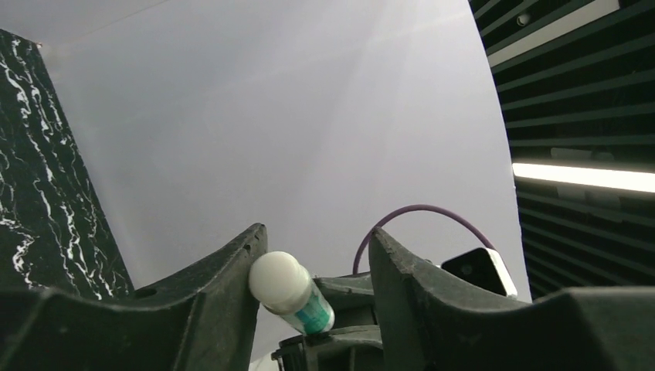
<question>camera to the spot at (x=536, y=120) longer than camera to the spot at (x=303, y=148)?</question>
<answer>yes</answer>
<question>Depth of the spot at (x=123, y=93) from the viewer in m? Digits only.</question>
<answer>0.8</answer>
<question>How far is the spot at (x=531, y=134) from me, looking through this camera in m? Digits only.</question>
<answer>2.7</answer>
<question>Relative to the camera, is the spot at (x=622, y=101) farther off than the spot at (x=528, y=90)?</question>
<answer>no</answer>
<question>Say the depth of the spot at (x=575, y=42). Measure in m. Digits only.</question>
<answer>2.0</answer>
